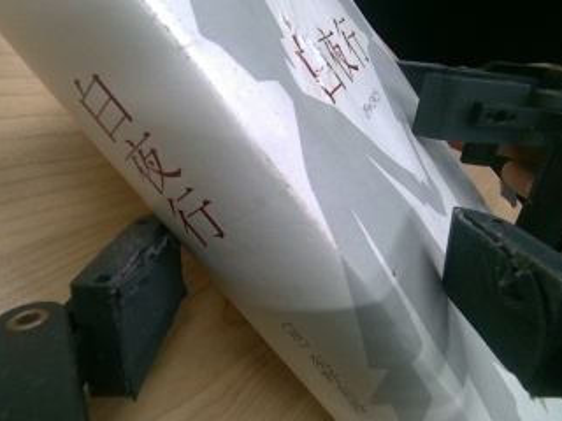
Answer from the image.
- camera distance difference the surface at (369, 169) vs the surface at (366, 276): 2 cm
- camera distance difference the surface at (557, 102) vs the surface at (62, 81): 8 cm
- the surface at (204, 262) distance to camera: 8 cm
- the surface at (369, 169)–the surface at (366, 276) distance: 3 cm
